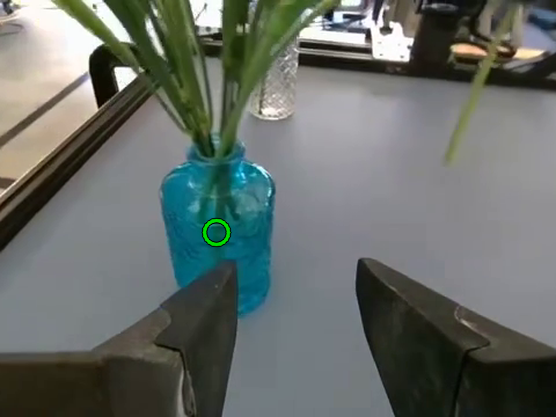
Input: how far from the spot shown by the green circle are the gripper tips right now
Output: 0.084 m
